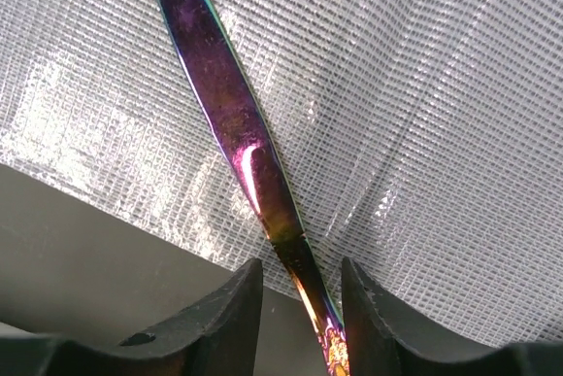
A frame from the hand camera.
Question: Is the iridescent knife at pixel column 206, row 52 located at the right of the gripper, in this picture?
Answer: No.

Question: What forward advance puts the fingertips level with the iridescent knife at pixel column 206, row 52?
Answer: 4.8 cm.

